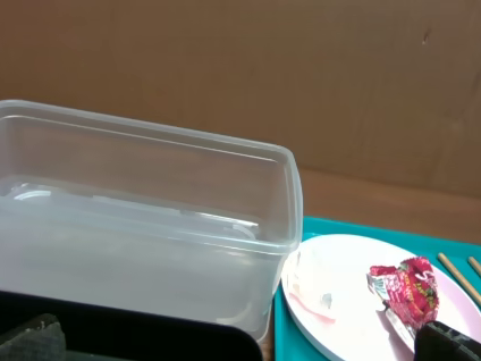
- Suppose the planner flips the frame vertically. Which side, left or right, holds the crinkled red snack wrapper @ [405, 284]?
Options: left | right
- right
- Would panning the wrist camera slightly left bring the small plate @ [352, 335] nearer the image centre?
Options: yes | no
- no
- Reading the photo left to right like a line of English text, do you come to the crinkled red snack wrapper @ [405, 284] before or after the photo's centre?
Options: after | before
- after
